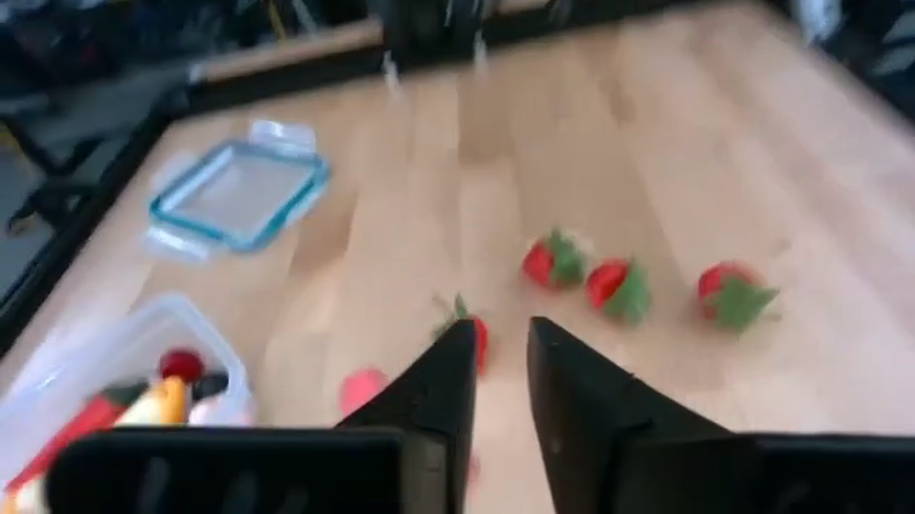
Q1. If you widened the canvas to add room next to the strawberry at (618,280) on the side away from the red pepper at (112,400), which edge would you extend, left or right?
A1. right

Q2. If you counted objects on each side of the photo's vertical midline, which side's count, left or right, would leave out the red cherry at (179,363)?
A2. right

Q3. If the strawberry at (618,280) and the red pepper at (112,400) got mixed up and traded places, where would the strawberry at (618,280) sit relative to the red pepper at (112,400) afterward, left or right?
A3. left

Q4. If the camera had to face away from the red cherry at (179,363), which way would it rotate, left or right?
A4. right

